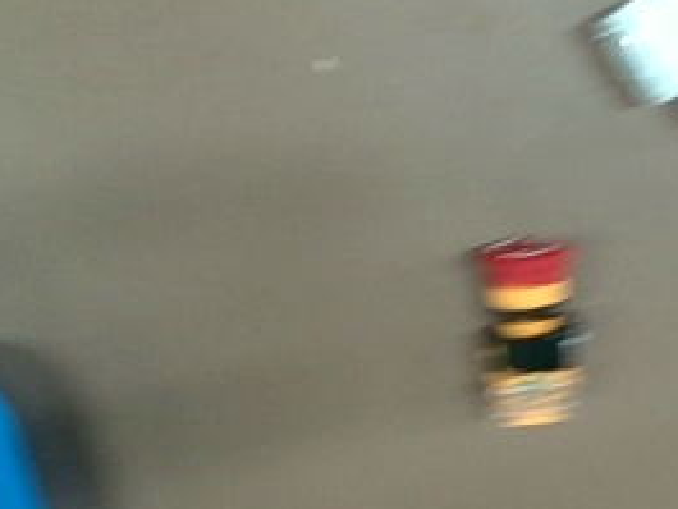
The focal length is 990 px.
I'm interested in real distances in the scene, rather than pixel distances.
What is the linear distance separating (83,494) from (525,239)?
22.6cm

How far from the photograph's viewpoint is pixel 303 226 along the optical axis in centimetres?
44.1

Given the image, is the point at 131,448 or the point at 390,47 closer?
the point at 390,47

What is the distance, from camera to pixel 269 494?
46.1 cm

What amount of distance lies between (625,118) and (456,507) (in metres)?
0.194

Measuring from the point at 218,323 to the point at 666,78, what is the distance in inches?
8.66

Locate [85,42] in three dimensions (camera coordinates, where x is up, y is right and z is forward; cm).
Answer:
(9.0, -10.4, 43.1)

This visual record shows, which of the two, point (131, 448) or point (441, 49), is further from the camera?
point (131, 448)

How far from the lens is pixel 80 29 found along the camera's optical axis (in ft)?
1.412

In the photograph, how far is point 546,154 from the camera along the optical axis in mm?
432

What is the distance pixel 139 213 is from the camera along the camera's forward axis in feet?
1.450

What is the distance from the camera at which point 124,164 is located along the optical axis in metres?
0.439

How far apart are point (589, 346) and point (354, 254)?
0.379 ft

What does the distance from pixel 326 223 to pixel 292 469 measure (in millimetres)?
112

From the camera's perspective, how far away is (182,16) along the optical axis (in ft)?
1.404

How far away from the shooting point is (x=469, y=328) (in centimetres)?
44.6

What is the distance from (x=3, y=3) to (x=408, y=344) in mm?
223

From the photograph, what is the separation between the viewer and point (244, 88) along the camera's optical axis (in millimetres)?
432

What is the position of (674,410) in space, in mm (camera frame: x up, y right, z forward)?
(-73, 157, 450)

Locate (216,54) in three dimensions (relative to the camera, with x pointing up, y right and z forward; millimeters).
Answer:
(85, -51, 430)
